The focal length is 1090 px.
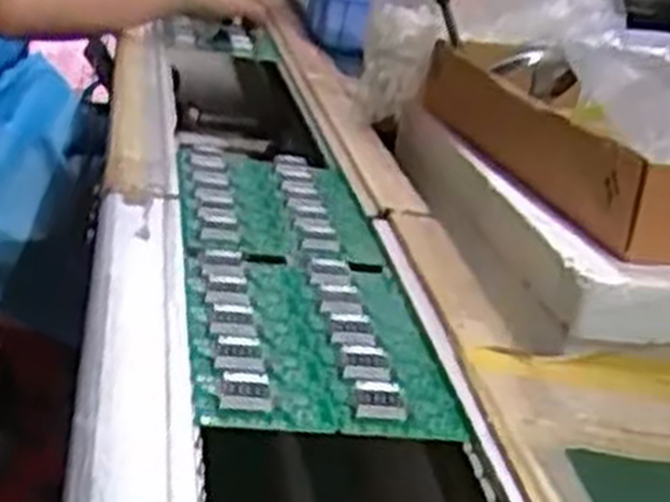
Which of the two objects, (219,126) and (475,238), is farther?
(219,126)

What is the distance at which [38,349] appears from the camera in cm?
136.1

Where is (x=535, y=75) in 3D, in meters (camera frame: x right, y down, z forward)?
(0.148, -0.130, 0.822)

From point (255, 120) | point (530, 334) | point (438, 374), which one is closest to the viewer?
point (438, 374)

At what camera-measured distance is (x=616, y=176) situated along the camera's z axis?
0.623m

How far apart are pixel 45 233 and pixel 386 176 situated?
58.2 centimetres

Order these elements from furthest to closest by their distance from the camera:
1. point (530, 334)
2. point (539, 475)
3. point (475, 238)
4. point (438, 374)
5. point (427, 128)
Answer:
point (427, 128), point (475, 238), point (530, 334), point (438, 374), point (539, 475)

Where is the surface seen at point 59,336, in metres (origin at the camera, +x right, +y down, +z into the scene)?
(-0.345, 0.106, 1.354)

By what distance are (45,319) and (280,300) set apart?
812 mm

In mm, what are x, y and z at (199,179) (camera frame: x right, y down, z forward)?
(-97, -51, 785)

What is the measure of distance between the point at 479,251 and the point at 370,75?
0.982ft

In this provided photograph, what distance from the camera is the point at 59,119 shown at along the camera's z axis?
1325 millimetres

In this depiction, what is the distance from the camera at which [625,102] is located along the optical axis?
749mm

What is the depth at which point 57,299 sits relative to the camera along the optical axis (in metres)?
1.328

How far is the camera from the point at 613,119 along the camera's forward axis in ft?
2.492

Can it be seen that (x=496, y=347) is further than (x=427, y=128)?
No

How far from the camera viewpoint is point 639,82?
0.736m

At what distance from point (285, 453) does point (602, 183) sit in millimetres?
242

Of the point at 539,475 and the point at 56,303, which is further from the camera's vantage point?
the point at 56,303

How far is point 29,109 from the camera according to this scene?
1327mm

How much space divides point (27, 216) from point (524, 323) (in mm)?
832

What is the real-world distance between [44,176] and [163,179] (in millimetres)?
612

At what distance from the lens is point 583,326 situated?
590 mm
